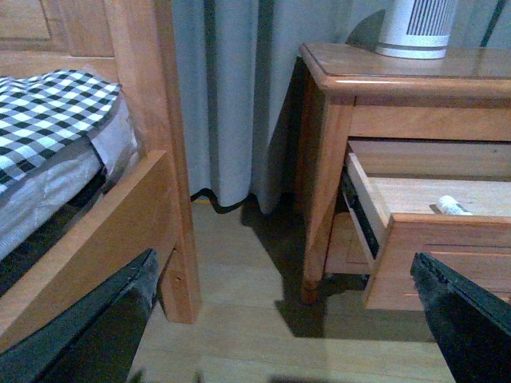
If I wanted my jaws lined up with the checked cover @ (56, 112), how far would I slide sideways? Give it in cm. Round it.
20 cm left, approximately.
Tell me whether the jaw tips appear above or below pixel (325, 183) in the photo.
In the photo, the jaw tips are below pixel (325, 183).
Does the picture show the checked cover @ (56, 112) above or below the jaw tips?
In the picture, the checked cover @ (56, 112) is above the jaw tips.
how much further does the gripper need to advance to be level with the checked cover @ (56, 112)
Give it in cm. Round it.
Something like 23 cm.
